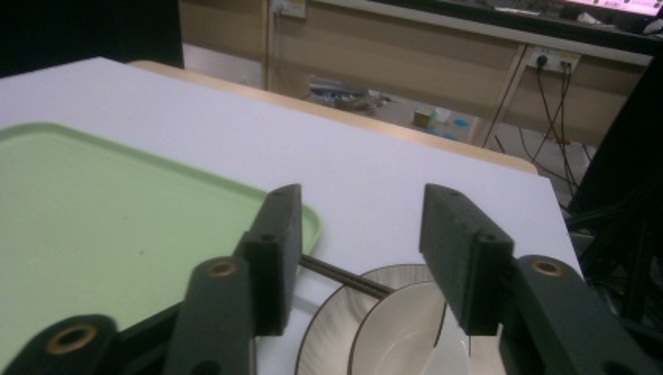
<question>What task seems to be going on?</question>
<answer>Handling tableware on a table</answer>
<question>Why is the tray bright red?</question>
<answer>The tray isn't red; it is light green.</answer>
<question>What distance is the dark-rimmed plate at (x=329, y=335) from the camera at? No need to be exact. Answer in a sentence.</question>
<answer>Looking through the camera, the dark-rimmed plate at (x=329, y=335) is about 213 mm away.</answer>
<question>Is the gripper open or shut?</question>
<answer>The gripper is open, with a gap between its fingers.</answer>
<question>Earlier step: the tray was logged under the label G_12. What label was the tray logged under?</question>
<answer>G_12</answer>
<question>The chopsticks at (x=344, y=277) and point (x=319, y=88): distance? No need to be exact. Answer in a sentence.</question>
<answer>The distance separating the chopsticks at (x=344, y=277) and point (x=319, y=88) is roughly 2430 mm.</answer>
